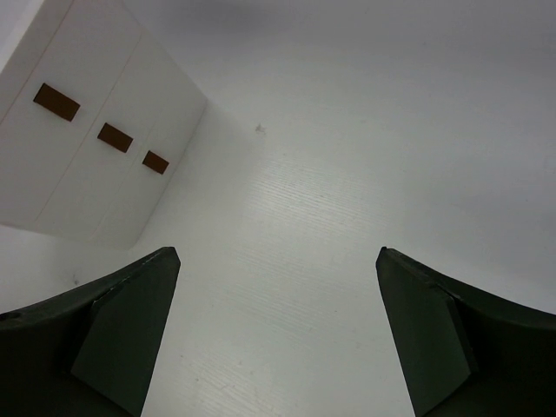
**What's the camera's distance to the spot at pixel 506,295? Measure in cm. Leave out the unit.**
33

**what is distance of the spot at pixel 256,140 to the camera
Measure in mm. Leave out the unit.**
478

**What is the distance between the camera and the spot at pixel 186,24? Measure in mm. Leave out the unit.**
591

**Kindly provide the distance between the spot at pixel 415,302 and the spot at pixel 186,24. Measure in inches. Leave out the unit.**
25

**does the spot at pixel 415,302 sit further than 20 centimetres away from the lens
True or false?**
false

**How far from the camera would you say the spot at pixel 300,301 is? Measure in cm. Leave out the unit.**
40

